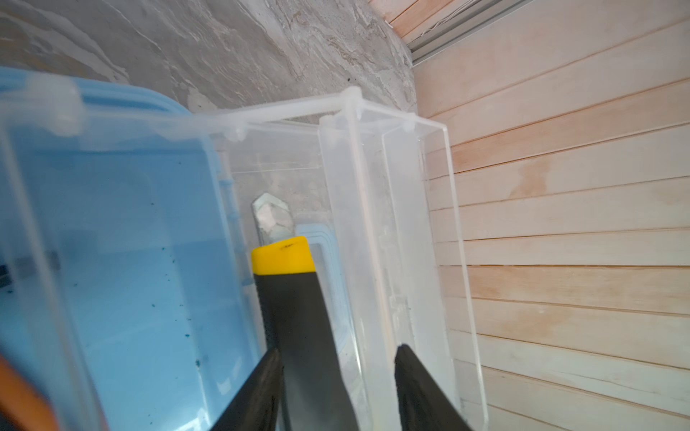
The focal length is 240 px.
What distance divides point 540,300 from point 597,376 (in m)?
0.132

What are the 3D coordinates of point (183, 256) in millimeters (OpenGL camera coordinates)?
(-100, -20, -156)

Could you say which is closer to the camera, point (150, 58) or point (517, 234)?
point (150, 58)

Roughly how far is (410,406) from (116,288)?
15.6cm

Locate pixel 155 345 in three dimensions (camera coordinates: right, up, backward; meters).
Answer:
(-0.108, -0.068, -0.143)

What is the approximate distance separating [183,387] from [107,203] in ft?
0.368

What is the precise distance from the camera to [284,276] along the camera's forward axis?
0.117 meters

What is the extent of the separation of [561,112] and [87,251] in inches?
24.14

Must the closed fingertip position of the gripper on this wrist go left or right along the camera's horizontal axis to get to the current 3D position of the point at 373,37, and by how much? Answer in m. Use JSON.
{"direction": "right", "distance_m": 0.056}

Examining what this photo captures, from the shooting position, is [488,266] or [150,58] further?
[488,266]

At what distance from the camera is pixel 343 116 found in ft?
0.315

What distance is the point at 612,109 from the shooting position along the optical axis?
1.223 feet

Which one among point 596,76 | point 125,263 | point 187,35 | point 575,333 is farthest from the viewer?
point 575,333

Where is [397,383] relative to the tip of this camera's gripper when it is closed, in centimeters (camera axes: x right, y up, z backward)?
(2.3, -0.5, 0.5)

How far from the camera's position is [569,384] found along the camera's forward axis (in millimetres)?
434

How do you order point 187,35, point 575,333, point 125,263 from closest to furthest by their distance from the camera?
point 125,263 < point 187,35 < point 575,333

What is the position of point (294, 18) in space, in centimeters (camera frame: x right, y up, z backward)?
(-4.5, 20.1, -25.4)

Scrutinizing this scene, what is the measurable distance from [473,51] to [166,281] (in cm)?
61.0

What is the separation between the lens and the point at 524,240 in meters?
0.457

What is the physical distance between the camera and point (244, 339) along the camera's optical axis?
18.2 cm

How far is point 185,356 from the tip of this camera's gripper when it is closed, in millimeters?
116

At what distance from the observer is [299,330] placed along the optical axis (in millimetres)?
117

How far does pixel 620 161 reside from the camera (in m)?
0.373

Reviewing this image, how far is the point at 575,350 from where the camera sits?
425mm

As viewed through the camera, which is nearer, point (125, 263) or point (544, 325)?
point (125, 263)

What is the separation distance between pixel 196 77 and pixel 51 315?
0.156 m

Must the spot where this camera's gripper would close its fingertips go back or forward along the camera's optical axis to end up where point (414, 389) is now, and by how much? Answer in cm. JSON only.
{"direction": "back", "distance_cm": 2.3}
